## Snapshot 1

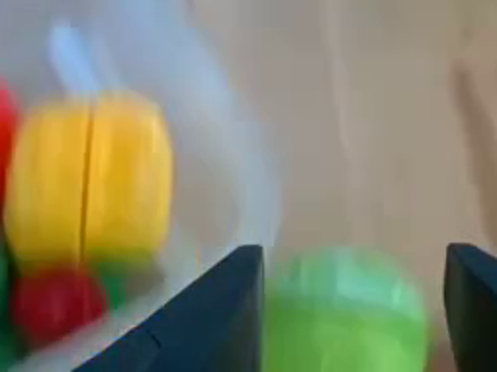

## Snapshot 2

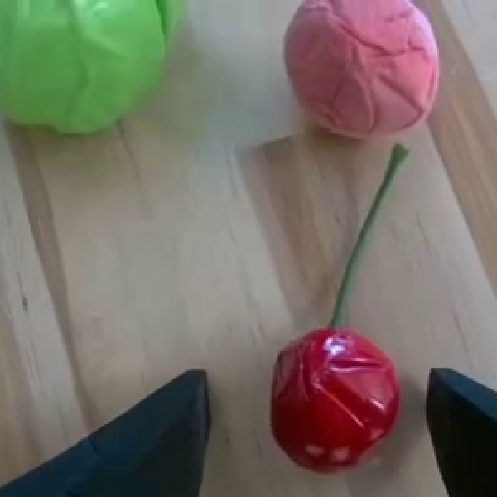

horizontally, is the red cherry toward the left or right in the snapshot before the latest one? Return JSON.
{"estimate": "left"}

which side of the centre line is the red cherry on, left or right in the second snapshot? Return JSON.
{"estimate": "right"}

